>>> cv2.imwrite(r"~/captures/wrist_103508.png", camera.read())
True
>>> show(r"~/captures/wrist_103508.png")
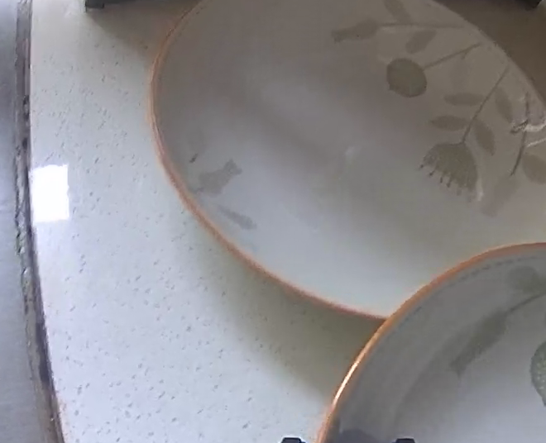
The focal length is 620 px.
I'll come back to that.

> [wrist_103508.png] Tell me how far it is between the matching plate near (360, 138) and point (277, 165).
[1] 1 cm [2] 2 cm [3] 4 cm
3
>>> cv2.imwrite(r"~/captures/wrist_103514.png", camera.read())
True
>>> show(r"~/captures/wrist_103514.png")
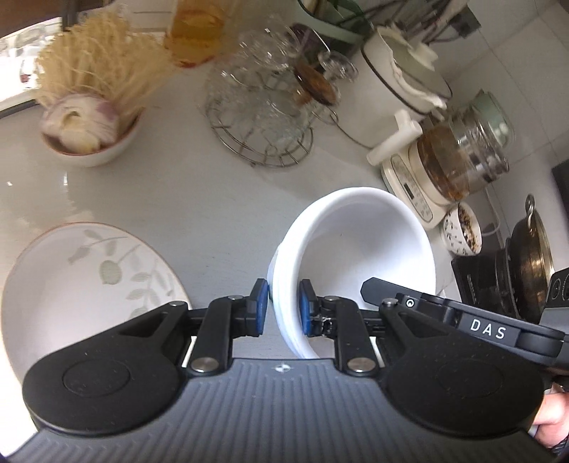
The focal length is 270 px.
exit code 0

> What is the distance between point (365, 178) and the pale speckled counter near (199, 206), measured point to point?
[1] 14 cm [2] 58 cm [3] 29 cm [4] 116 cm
3
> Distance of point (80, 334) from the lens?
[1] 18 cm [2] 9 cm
1
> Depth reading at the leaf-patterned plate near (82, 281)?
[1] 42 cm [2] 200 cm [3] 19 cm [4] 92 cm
3
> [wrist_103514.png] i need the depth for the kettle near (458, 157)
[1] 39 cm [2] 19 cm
1
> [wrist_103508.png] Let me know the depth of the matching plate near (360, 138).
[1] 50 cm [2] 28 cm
2
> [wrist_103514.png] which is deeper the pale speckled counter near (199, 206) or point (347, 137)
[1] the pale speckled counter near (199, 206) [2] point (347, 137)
2
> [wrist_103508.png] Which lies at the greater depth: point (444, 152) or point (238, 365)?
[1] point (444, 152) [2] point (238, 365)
1
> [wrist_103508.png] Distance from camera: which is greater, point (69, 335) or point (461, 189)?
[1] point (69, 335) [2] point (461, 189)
2
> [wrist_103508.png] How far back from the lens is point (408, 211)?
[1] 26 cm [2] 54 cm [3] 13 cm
1
